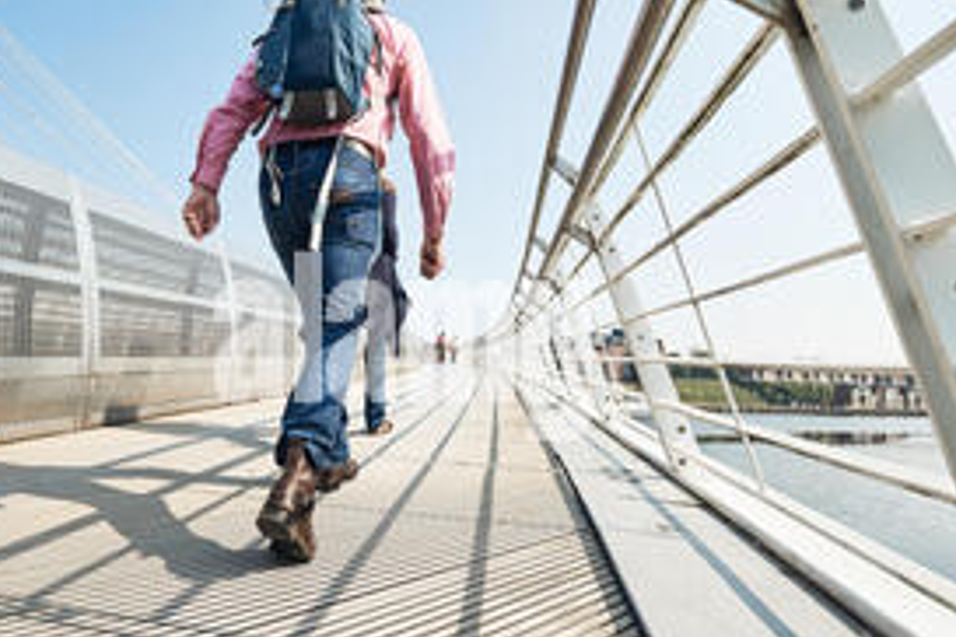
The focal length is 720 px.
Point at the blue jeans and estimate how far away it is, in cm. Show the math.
Position in the image: (334, 281)
Edge pixels: (323, 141), (323, 467)
Apparent span = 467 - 141 = 326 px
True span ≈ 94.6 cm
Distance = focal length × true span / apparent span = 720 × 94.6 / 326 = 208.9 cm
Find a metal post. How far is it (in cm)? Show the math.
Position in the image: (639, 337)
Edge pixels: (562, 162), (684, 467)
Apparent span = √((684 - 562)² + (467 - 162)²) = 328 px
True span ≈ 117.9 cm
Distance = focal length × true span / apparent span = 720 × 117.9 / 328 = 258.8 cm
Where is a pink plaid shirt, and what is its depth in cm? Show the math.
Position in the image: (369, 127)
Edge pixels: (201, 131), (442, 120)
Apparent span = √((442 - 201)² + (131 - 120)²) = 241 px
True span ≈ 75.9 cm
Distance = focal length × true span / apparent span = 720 × 75.9 / 241 = 226.8 cm
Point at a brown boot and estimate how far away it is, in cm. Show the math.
Position in the image: (292, 509)
Edge pixels: (288, 558), (295, 439)
Apparent span = √((295 - 288)² + (558 - 439)²) = 119 px
True span ≈ 28.7 cm
Distance = focal length × true span / apparent span = 720 × 28.7 / 119 = 173.6 cm
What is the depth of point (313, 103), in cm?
202.1
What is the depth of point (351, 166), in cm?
208.1
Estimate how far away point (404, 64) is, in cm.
224.8
